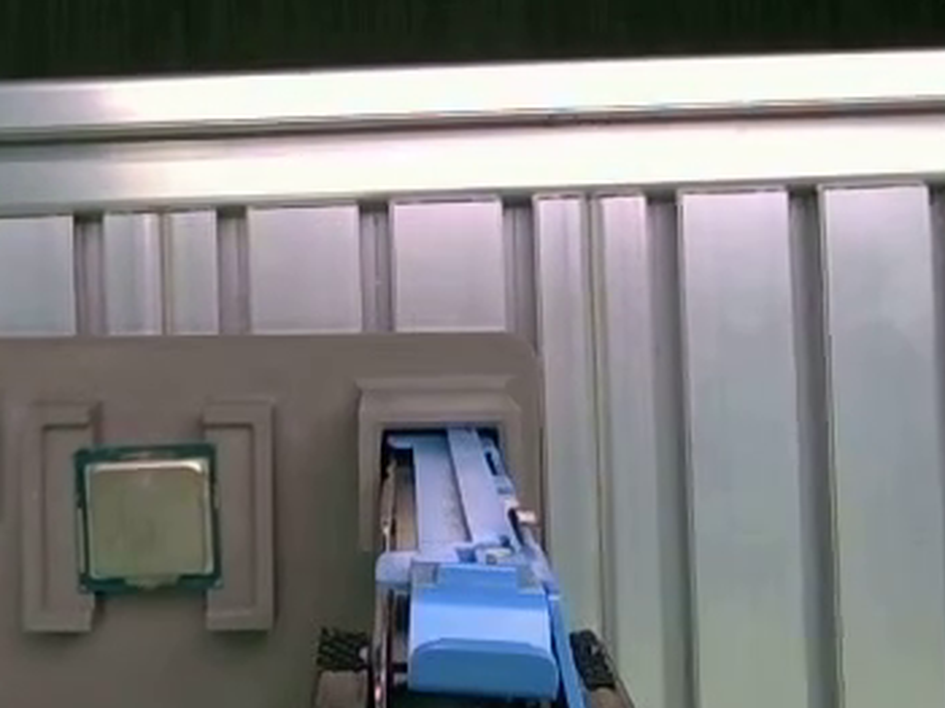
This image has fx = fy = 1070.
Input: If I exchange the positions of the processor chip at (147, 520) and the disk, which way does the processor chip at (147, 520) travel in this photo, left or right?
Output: Right
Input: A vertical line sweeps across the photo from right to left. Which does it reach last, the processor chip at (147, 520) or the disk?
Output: The processor chip
